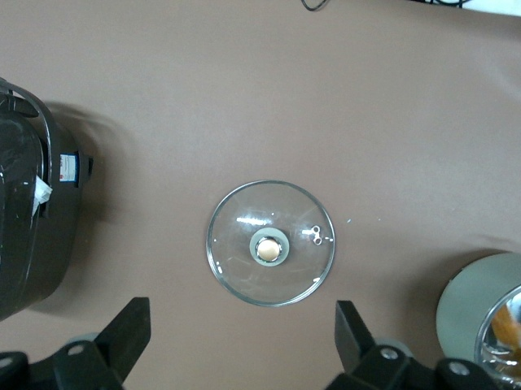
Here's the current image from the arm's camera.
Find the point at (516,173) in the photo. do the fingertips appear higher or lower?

lower

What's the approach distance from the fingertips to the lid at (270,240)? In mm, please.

around 373 mm

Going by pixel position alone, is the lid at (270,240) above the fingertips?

yes

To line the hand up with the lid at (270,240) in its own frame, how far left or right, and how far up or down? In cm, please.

right 2 cm, down 4 cm

